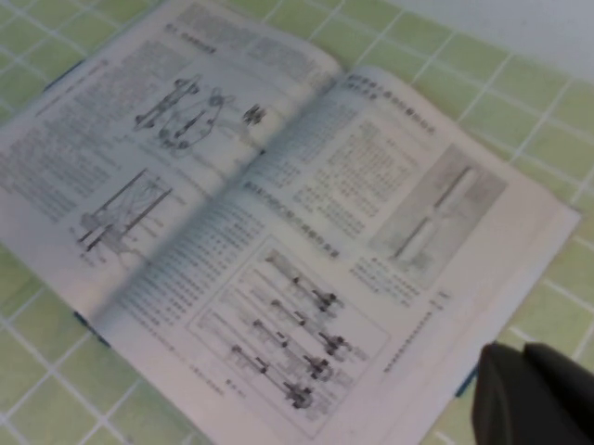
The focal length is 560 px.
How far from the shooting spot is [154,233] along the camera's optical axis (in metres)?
0.387

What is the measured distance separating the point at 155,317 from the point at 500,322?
22.3cm

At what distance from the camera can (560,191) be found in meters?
0.402

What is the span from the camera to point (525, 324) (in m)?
0.360

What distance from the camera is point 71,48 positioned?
1.564 feet

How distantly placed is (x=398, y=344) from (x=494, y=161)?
15.9 cm

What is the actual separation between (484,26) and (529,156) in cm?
11.6

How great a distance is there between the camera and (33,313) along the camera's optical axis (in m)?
0.378

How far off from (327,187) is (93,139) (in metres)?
0.175

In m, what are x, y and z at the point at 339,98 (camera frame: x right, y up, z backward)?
(0.033, 0.102, -0.424)

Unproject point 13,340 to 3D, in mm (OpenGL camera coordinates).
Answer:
(-183, -69, -369)

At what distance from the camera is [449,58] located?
1.506 feet

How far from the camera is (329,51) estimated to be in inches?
18.19

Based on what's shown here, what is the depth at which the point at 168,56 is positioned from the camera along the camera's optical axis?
44.7 centimetres

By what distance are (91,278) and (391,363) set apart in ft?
0.661

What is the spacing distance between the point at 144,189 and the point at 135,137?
0.140 ft

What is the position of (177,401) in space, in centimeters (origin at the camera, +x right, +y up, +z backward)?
(-7.1, -10.2, -34.4)

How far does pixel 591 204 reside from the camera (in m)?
0.396
